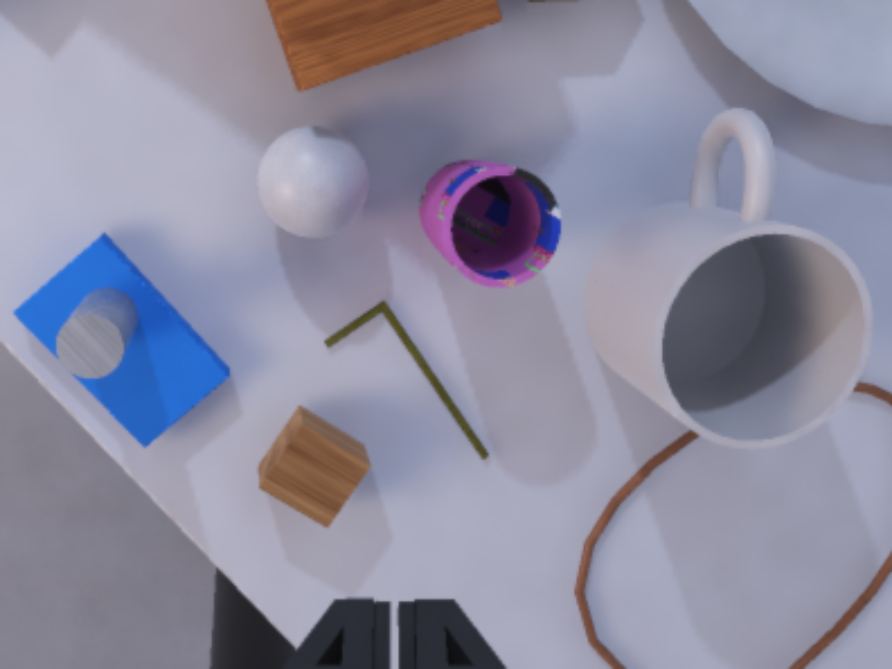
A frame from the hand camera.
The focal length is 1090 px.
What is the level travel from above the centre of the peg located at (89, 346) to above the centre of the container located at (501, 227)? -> about 14.2 centimeters
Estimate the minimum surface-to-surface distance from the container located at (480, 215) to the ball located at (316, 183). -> about 2.3 centimeters
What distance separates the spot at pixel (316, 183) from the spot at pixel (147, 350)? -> about 9.3 centimeters
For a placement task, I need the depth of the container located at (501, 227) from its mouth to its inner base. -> about 5.6 centimeters
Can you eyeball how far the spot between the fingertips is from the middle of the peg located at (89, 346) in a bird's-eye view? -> about 7.2 centimeters
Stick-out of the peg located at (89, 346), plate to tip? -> about 5.0 centimeters
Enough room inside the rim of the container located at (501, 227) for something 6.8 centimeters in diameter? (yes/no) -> no
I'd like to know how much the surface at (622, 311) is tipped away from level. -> about 90 degrees
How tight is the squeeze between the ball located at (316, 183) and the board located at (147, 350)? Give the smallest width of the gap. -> about 5.3 centimeters
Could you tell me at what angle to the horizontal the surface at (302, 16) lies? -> about 0 degrees
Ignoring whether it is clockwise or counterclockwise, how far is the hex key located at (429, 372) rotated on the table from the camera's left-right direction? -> about 57 degrees
